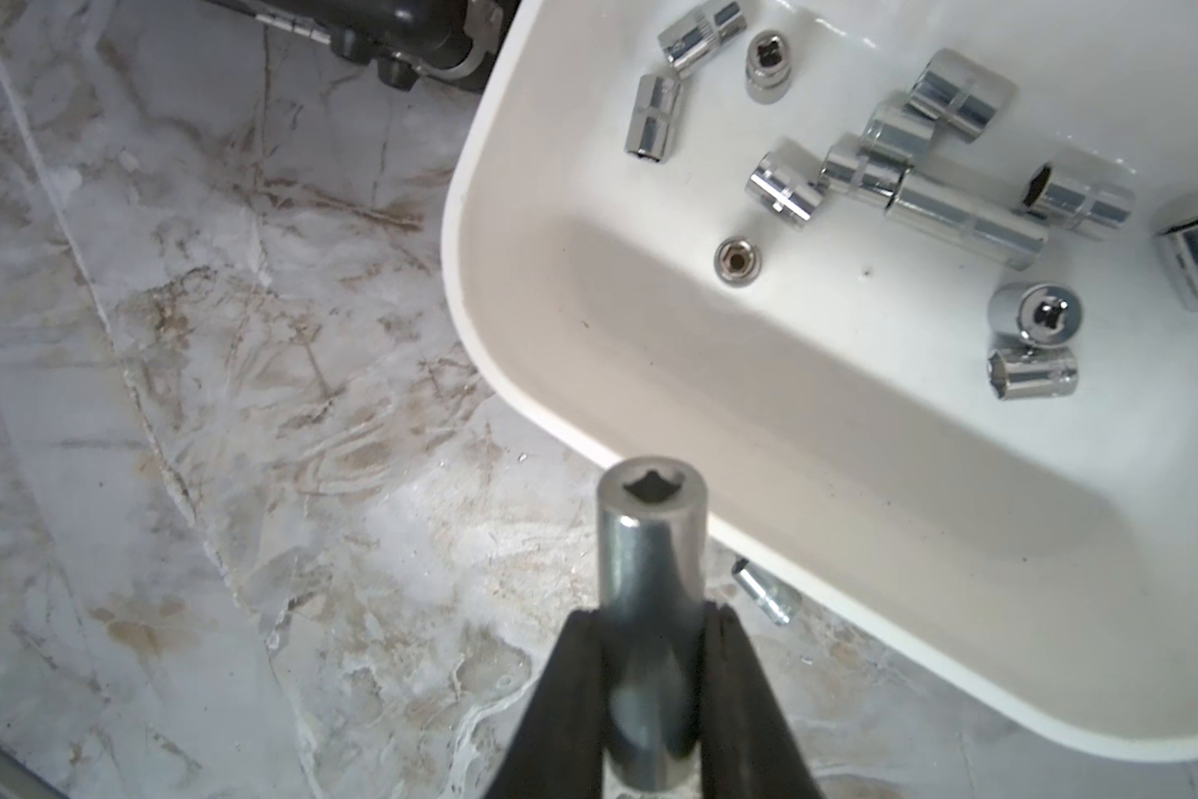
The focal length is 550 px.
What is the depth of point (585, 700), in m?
0.072
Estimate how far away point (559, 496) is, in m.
0.227
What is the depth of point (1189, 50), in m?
0.137
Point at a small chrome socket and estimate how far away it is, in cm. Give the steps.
Location: (717, 18)
Edges: (667, 59), (740, 1)
Apparent size = √((740 − 667)² + (59 − 1)²) = 93 px
Actual size ≈ 3.1 cm
Distance from the camera = focal length × actual size / apparent size = 550 × 3.1 / 93 = 18.3 cm
